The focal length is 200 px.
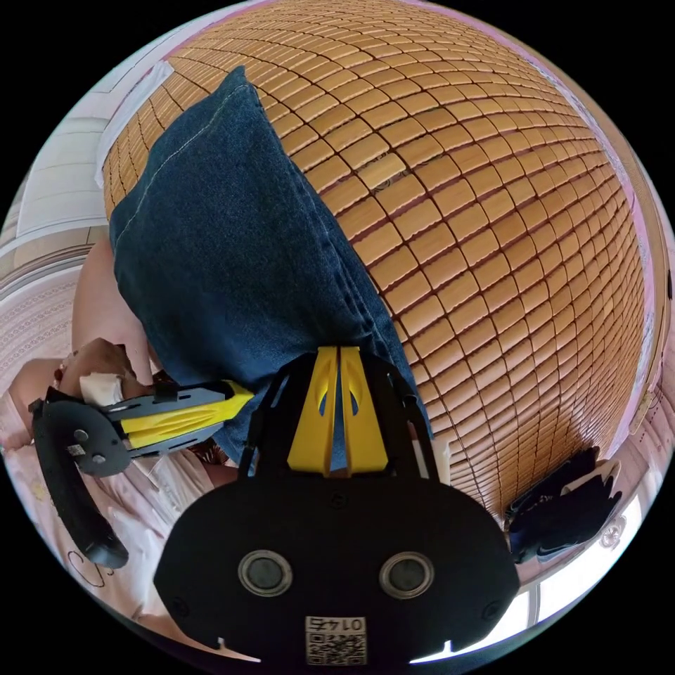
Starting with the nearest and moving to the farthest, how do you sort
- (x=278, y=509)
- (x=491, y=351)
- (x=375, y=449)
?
(x=278, y=509)
(x=375, y=449)
(x=491, y=351)

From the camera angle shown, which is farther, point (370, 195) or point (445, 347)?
point (445, 347)

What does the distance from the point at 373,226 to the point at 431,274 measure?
6.1 centimetres

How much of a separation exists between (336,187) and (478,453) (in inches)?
13.27

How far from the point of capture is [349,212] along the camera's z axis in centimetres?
13.4

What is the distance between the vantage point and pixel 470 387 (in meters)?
0.17

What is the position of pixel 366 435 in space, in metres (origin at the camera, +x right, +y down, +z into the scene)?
(0.010, 0.033, 0.068)

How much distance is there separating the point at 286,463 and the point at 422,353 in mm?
148

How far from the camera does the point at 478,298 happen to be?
14.7 centimetres

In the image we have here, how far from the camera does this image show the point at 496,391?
6.84 inches

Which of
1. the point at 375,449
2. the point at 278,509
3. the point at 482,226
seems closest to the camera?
the point at 278,509

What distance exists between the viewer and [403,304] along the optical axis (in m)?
0.16

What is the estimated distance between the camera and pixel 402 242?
13.9cm

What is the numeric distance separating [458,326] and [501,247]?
0.09m

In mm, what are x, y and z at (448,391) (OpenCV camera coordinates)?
(112, 46, 179)

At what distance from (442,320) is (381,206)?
0.11 m

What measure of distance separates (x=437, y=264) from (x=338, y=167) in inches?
4.42

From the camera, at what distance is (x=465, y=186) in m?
0.11

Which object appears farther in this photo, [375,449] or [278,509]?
[375,449]

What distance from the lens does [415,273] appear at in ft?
0.48

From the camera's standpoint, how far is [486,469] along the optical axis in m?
0.21

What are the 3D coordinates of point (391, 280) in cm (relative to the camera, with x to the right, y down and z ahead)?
(4.3, -5.2, 15.0)

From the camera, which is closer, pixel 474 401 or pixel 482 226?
pixel 482 226
